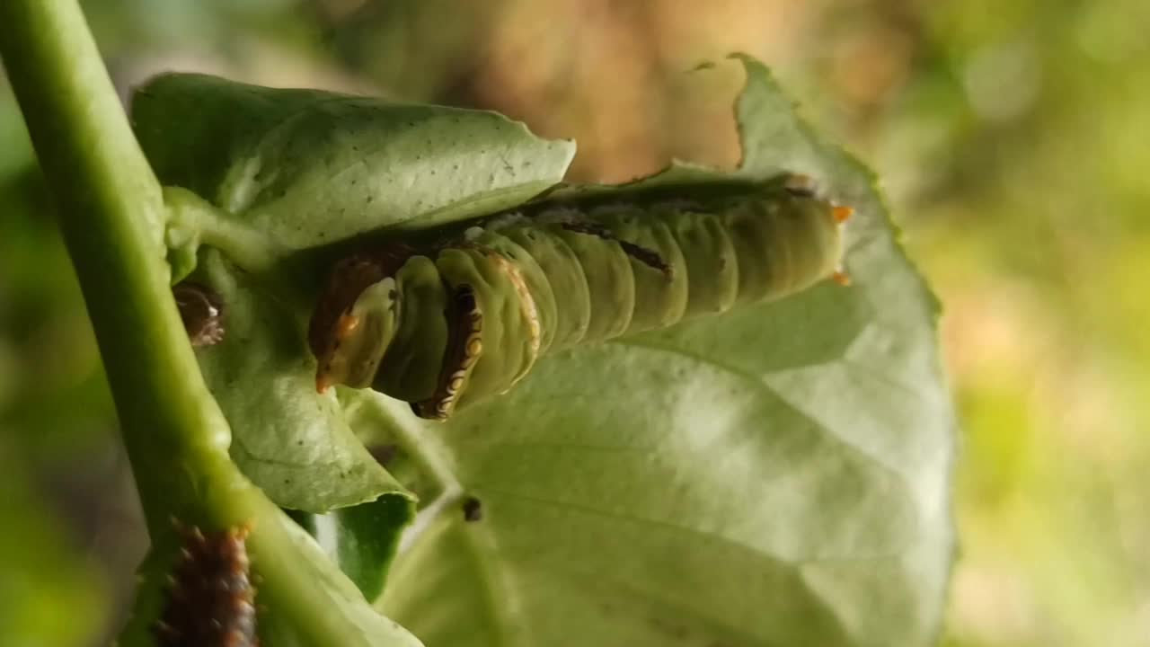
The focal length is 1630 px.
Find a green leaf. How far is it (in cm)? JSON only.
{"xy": [336, 156], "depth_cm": 11.9}
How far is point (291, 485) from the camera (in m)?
0.117
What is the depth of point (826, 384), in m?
0.159
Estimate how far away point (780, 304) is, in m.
0.162
